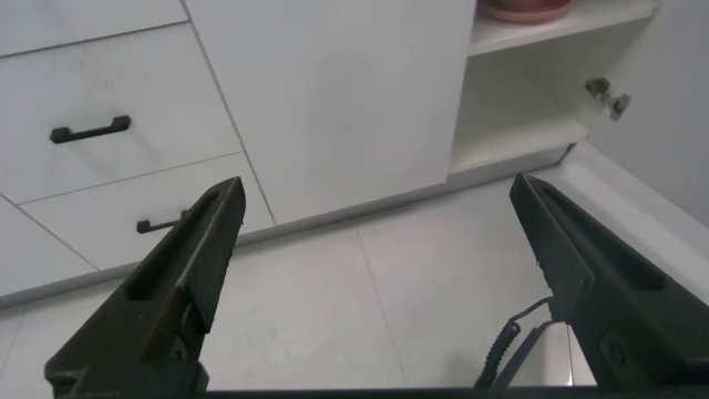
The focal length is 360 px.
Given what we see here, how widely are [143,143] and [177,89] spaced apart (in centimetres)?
11.6

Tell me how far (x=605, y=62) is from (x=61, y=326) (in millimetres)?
1327

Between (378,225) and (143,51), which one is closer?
(143,51)

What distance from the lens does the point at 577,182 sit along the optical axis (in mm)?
978

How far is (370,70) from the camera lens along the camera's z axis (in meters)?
0.576

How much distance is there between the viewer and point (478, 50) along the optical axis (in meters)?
0.615

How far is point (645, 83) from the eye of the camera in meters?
0.704

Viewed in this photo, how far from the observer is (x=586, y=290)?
0.087 metres

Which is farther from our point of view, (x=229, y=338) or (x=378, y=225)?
(x=378, y=225)

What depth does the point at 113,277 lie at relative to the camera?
0.854 m

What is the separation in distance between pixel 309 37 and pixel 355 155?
25.1 centimetres

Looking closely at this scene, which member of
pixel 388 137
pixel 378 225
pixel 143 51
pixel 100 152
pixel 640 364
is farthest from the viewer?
pixel 378 225

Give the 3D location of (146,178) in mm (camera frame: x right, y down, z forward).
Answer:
(-348, -46, 615)

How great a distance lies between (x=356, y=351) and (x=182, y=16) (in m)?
0.637

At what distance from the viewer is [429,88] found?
0.633 m

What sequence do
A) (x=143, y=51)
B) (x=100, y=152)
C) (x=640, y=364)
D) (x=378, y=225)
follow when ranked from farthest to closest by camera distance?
(x=378, y=225), (x=100, y=152), (x=143, y=51), (x=640, y=364)

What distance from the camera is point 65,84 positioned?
47.3 cm

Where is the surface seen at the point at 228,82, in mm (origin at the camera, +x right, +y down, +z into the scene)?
(-178, -180, 528)

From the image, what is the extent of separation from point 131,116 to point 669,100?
945 millimetres

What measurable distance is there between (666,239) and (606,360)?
103.9cm

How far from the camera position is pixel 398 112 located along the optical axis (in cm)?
65.6

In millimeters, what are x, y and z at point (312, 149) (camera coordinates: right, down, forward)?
(-69, -103, 663)

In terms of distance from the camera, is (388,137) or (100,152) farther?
(388,137)
